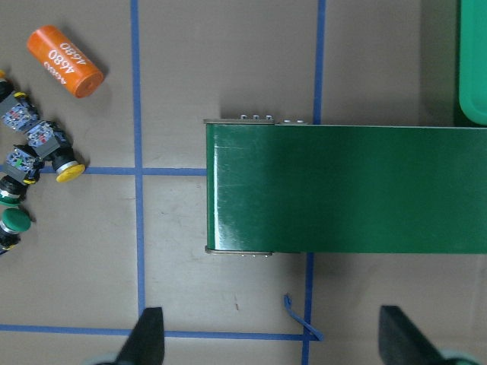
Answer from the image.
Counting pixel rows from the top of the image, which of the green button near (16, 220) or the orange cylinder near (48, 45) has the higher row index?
the green button

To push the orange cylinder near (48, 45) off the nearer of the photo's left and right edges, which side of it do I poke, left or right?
right

